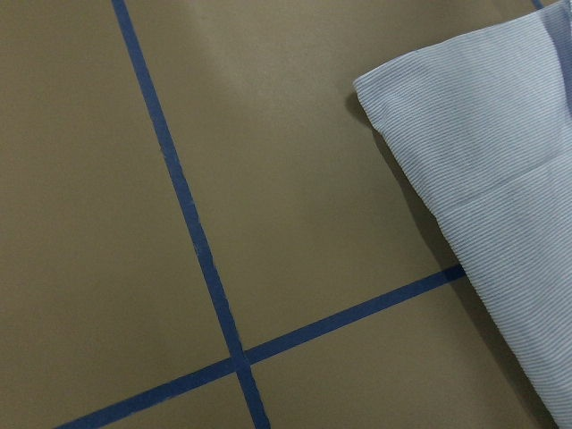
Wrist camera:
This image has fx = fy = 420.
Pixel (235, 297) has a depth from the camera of 11.3 inches.
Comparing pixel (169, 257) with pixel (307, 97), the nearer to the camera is pixel (169, 257).
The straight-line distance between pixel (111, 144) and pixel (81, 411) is 7.1 inches.
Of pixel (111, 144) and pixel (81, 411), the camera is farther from pixel (111, 144).
